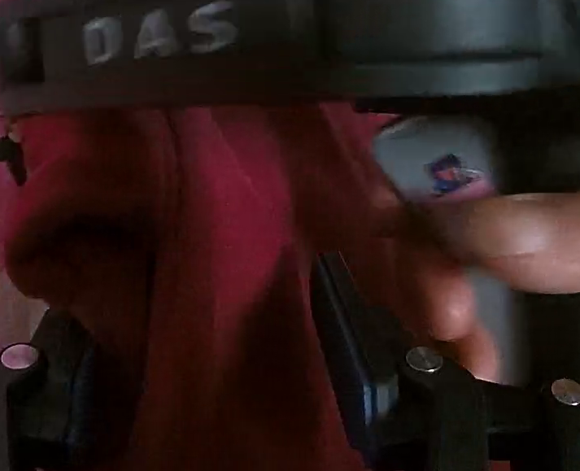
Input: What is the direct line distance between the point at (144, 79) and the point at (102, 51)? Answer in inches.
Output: Looks like 0.3 in.
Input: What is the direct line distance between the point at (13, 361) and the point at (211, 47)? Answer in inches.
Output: Looks like 2.4 in.
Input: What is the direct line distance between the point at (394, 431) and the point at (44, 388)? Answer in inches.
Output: Looks like 2.2 in.
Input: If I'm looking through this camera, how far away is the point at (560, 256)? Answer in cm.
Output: 9.3 cm from the camera.
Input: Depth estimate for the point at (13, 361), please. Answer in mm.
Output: Close to 73 mm.
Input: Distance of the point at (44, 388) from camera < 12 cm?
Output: Yes
